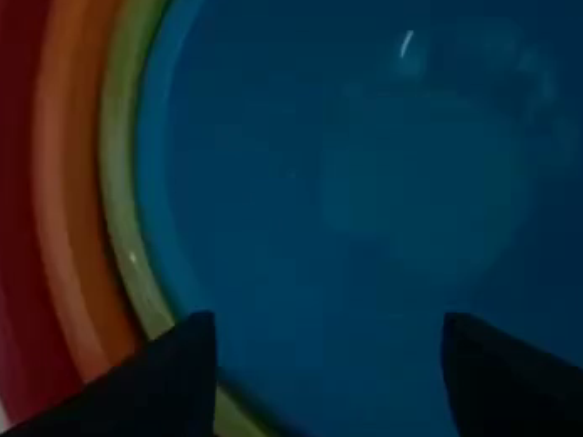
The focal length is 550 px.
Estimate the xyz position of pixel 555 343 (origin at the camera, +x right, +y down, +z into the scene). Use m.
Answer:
(0.068, 0.032, 0.141)

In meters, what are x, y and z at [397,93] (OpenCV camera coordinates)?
(0.031, -0.037, 0.165)

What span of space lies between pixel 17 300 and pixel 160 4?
72 millimetres

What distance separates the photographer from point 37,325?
0.110 m

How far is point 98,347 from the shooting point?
0.362 feet

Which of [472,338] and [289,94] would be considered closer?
[472,338]

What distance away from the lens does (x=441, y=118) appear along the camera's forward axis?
0.165 metres

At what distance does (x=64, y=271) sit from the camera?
0.111m

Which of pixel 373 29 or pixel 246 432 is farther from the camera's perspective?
pixel 373 29

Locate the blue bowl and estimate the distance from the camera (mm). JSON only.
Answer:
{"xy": [454, 172], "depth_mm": 163}

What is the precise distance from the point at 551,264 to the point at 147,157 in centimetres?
11.1

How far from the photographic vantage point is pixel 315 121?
0.528ft

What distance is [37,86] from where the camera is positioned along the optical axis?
0.113 metres

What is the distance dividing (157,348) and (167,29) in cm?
7.5

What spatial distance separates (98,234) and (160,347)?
39 mm

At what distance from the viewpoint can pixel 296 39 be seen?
154 millimetres

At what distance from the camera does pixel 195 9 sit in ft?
0.419
